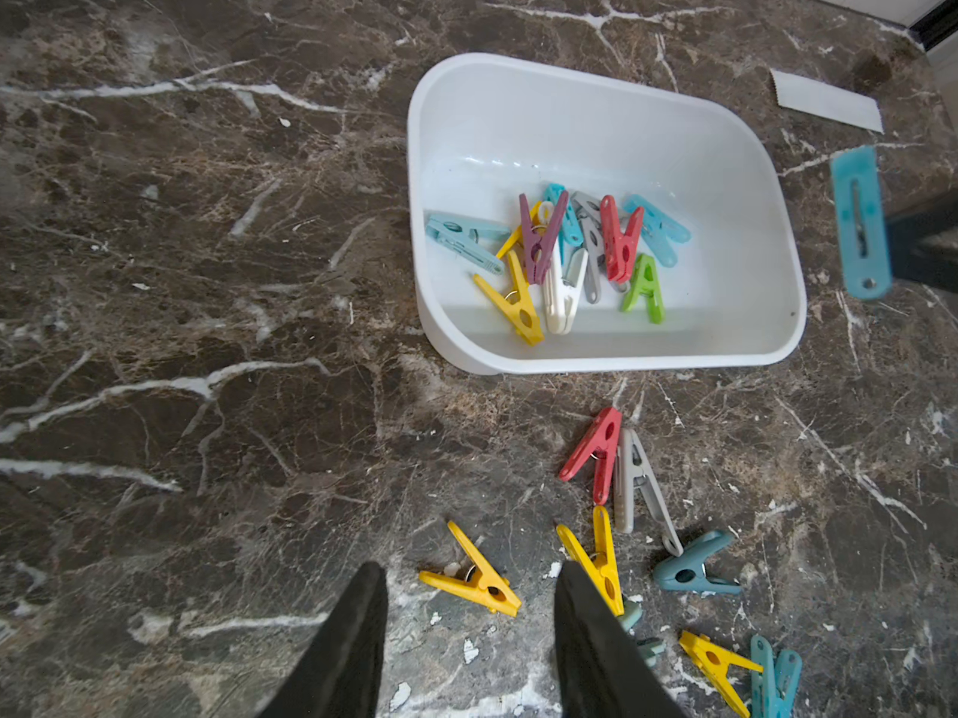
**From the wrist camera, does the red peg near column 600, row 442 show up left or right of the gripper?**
Right.

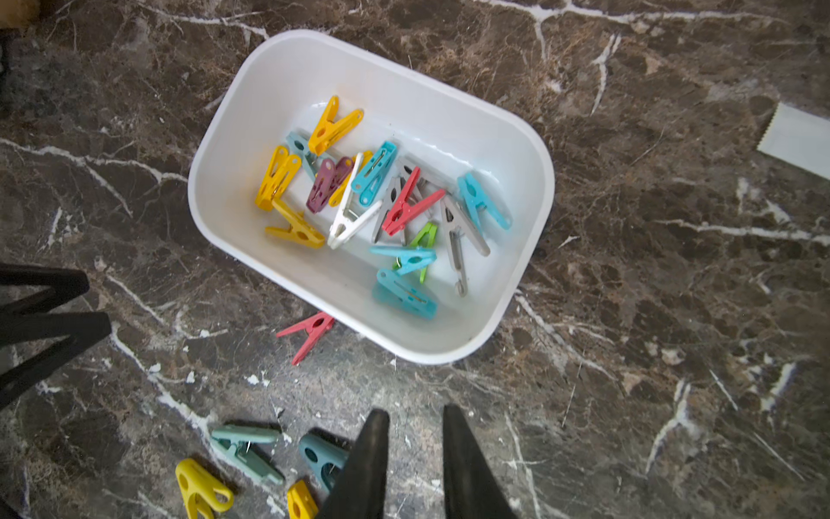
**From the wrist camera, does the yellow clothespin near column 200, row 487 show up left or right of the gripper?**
Left.

